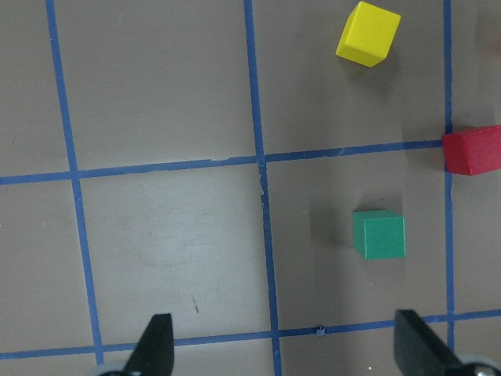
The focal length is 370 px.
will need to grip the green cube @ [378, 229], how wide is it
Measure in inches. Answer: ~2.5 inches.
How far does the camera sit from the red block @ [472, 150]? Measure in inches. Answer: ~16.5 inches.
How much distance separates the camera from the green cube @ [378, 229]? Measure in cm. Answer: ~43.0 centimeters.
